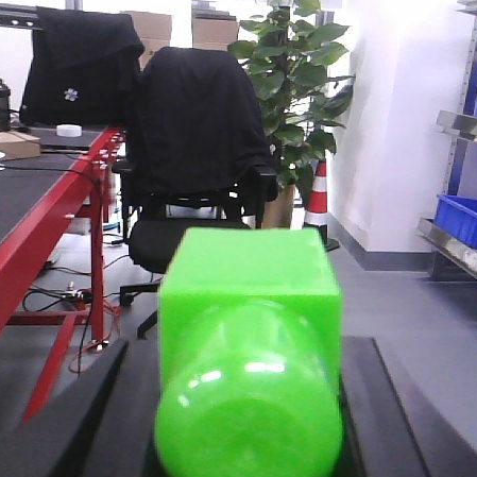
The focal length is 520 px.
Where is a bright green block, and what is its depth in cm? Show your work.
Position in the image: (248, 309)
Edge pixels: (160, 364), (340, 364)
Apparent size = 340 - 160 = 180 px
True size ≈ 3.1 cm
Distance from the camera = focal length · true size / apparent size = 520 · 3.1 / 180 = 9.0 cm
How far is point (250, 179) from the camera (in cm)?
212.0
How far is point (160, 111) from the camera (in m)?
2.090
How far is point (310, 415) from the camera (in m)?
0.077
